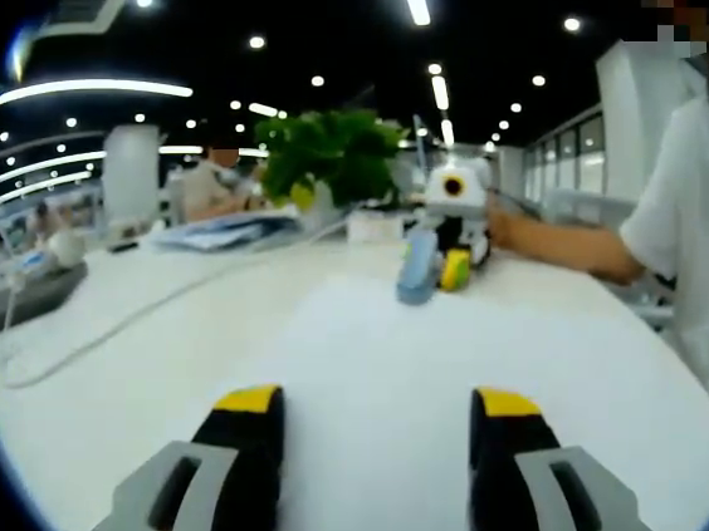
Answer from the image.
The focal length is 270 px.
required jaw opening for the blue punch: 0.028 meters
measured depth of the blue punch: 0.226 meters
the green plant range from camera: 0.426 meters
